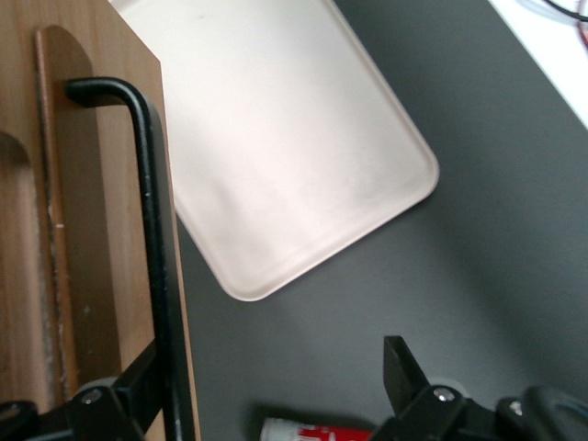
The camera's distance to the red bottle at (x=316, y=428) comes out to 375 millimeters.
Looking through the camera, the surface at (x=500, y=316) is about 385 millimeters away.
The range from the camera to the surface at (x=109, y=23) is 187 millimeters.
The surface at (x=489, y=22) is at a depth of 397 millimeters.
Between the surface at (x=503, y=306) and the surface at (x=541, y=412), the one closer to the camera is the surface at (x=541, y=412).
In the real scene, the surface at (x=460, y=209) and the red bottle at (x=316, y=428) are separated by 284 millimeters, point to point.
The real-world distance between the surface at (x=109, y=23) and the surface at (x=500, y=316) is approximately 433 millimeters.
